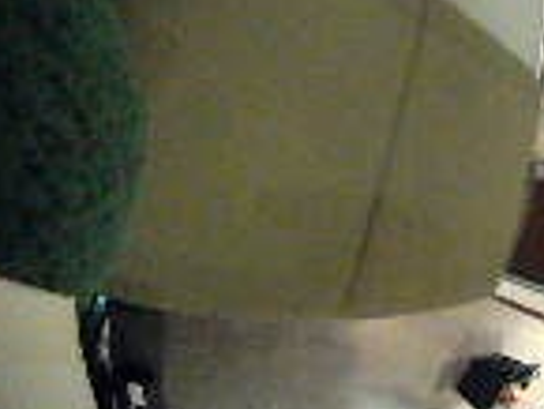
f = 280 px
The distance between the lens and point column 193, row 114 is fifteen inches.
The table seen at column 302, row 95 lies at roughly sixteen inches from the camera.
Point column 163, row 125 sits fifteen inches from the camera.
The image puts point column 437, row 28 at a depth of seventeen inches.
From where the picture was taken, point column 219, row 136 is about sixteen inches away.
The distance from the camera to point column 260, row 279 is nineteen inches.
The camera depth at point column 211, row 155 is sixteen inches.
